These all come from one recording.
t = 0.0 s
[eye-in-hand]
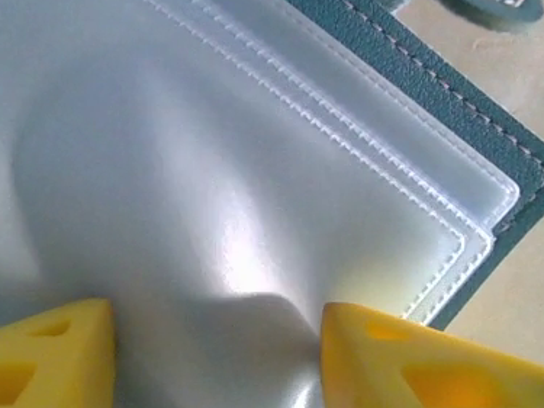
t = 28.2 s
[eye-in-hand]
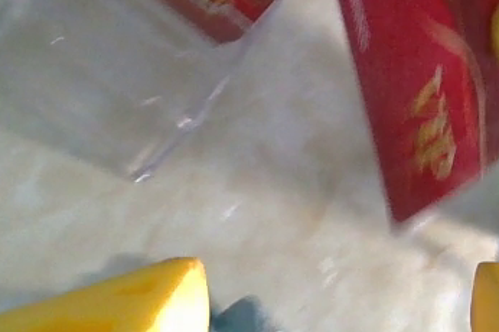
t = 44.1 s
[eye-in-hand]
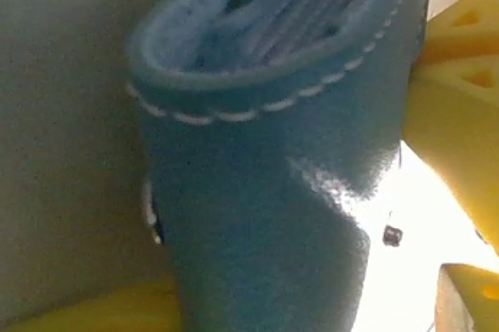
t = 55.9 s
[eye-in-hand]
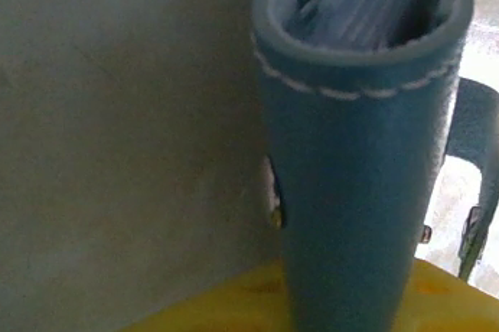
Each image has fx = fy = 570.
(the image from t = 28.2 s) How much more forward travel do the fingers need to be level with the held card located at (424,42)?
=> Looks like 6.4 cm.
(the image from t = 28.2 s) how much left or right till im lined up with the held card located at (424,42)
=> Just about 2.1 cm right.
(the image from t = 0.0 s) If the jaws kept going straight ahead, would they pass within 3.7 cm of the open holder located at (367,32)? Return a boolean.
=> False
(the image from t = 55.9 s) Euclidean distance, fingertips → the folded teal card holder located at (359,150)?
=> 5.4 cm away.
